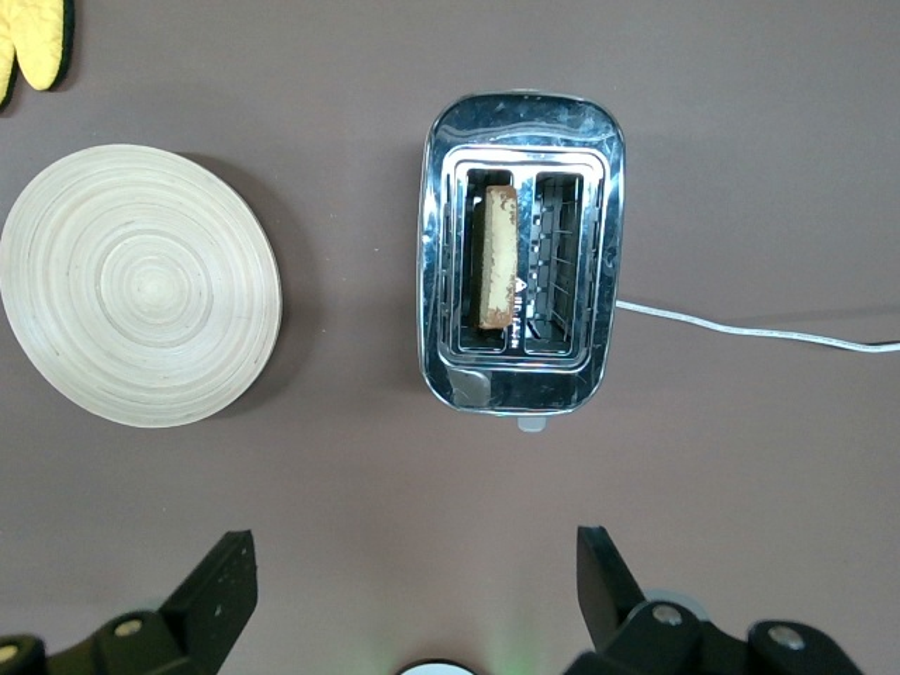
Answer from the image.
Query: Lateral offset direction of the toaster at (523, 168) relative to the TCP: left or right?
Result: Right.
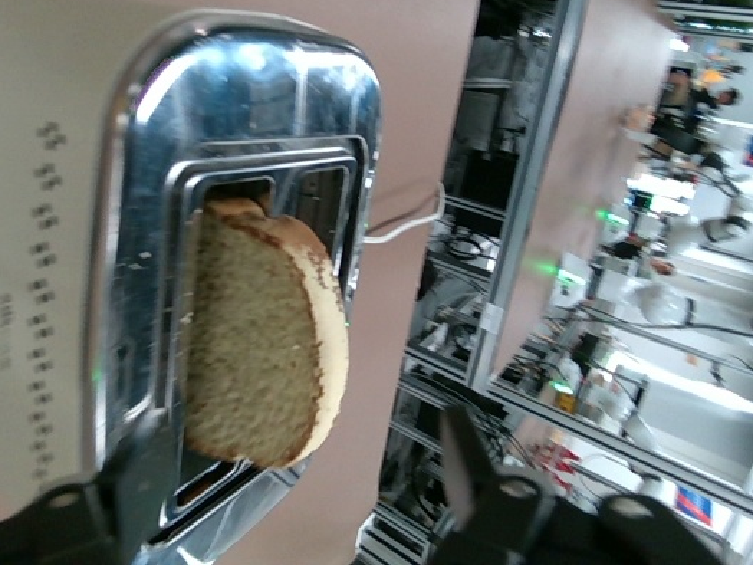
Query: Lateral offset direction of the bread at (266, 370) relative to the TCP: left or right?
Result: Left.
